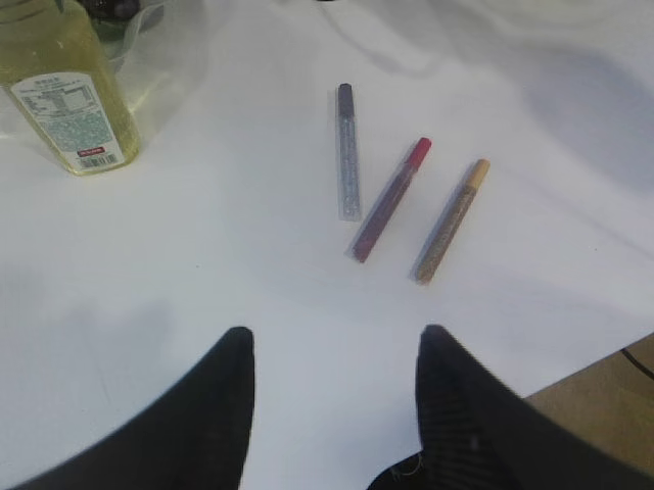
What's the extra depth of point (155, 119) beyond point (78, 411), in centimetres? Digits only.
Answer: 8.4
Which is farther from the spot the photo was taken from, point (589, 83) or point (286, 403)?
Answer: point (589, 83)
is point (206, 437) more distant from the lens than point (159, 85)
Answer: No
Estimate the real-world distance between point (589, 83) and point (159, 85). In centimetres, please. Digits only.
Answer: 41.1
